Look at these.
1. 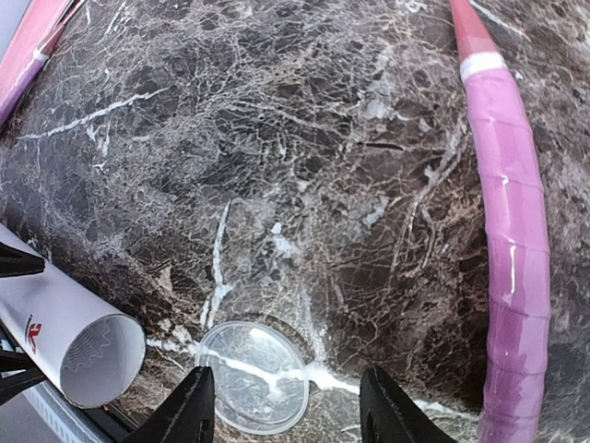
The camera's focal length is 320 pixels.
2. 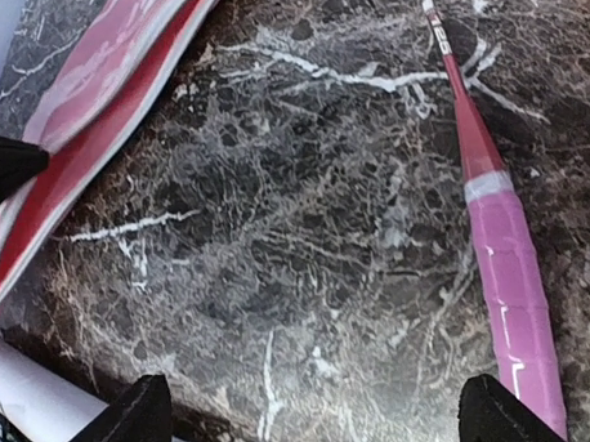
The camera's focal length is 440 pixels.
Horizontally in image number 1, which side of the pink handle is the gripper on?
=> left
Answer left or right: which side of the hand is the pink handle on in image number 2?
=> right
